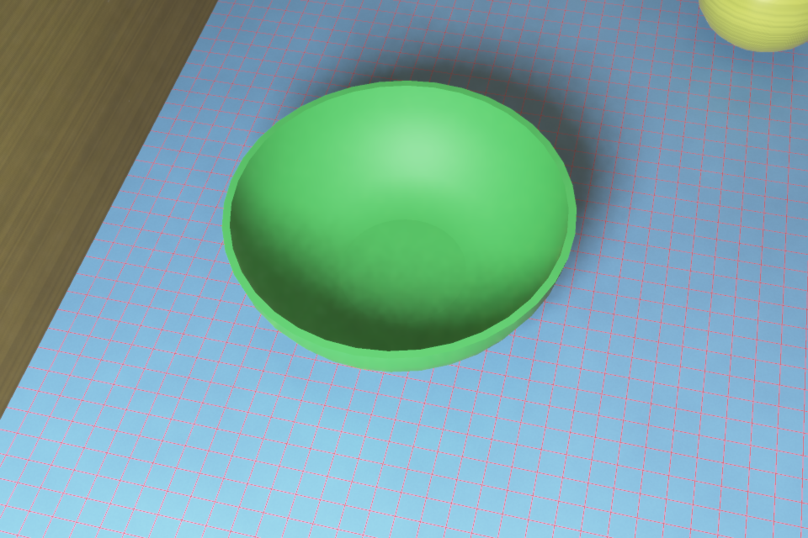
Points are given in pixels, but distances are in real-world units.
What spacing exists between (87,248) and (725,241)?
0.27 m

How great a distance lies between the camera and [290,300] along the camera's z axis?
411 mm

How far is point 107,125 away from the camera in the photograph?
17.53 inches

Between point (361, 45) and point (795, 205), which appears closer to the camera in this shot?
point (795, 205)

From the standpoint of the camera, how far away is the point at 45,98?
0.39m

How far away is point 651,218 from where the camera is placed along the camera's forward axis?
44.6 cm

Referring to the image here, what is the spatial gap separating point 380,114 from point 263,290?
0.317 feet

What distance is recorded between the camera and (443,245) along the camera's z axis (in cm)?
43.7

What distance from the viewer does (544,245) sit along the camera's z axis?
410mm

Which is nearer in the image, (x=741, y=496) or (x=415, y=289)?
(x=741, y=496)

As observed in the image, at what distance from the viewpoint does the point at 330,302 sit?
0.42m

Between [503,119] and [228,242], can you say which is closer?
[228,242]

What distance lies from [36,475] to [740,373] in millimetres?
272

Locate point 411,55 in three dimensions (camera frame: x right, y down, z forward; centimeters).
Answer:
(0.4, -10.6, 51.1)

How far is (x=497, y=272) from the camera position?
42.5 centimetres

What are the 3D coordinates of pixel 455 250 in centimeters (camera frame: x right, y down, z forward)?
(2.2, -0.8, 43.6)

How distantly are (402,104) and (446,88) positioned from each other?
0.02 m
